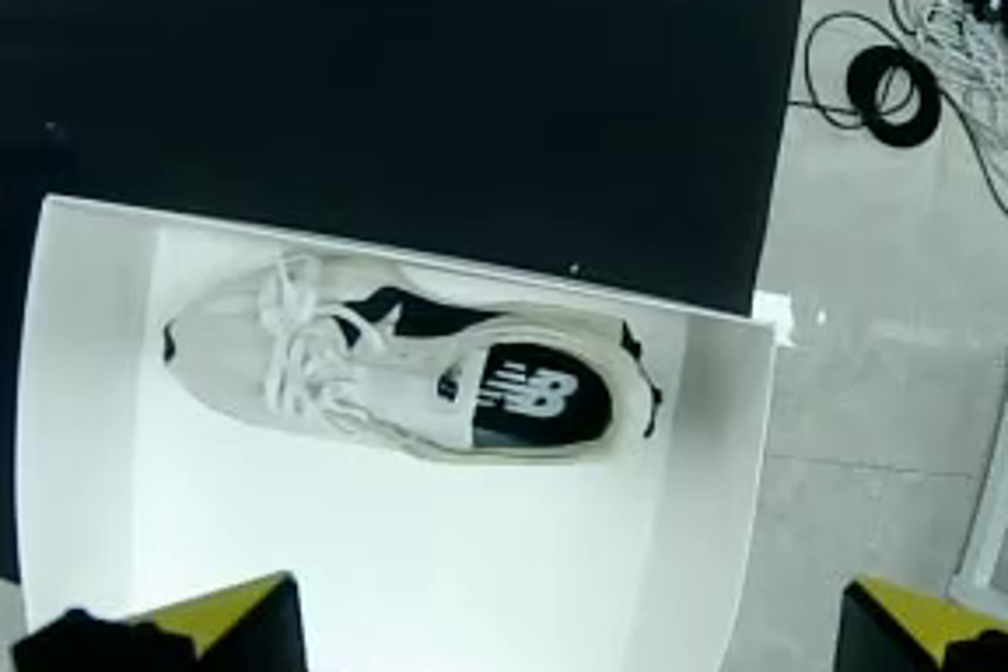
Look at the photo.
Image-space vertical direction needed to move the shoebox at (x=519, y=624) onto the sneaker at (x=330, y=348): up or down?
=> up
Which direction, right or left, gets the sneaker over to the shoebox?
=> right
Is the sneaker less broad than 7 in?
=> yes
